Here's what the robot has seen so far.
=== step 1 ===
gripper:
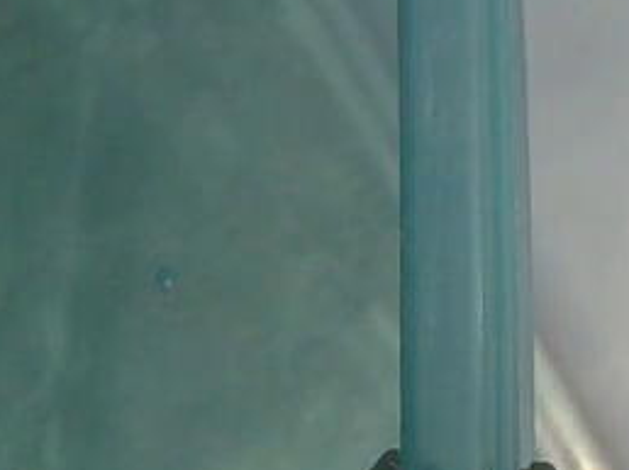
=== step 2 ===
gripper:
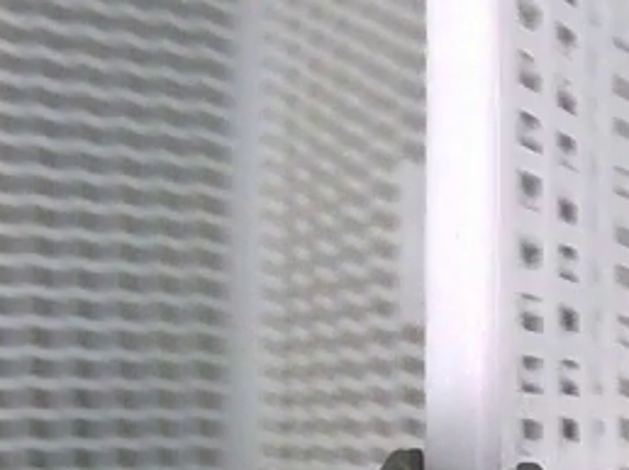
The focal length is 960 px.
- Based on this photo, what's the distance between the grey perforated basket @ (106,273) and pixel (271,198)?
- 6.8 centimeters.
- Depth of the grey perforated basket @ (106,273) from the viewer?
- 33.8 centimeters.
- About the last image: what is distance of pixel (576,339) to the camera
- 18.3 centimeters.
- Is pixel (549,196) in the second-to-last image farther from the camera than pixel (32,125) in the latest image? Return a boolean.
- True
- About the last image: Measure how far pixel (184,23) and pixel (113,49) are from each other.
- 3.1 centimeters.
